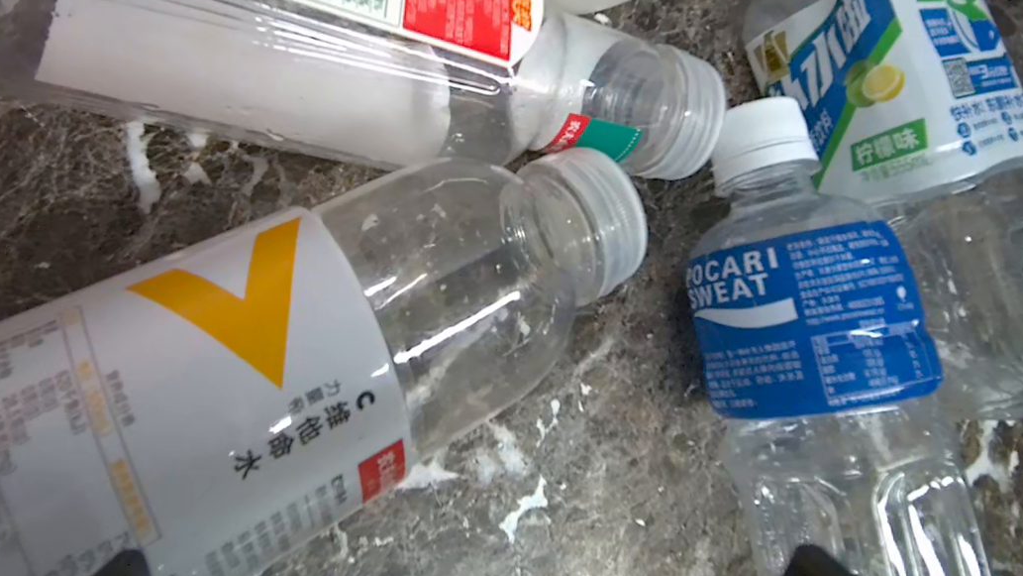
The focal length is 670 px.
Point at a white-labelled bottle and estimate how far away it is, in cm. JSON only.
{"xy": [194, 409], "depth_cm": 12.0}
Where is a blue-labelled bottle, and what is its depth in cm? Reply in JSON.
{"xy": [801, 286], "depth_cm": 18.4}
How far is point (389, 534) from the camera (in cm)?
18.9
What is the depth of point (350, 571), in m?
0.184
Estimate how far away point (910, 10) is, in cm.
21.5
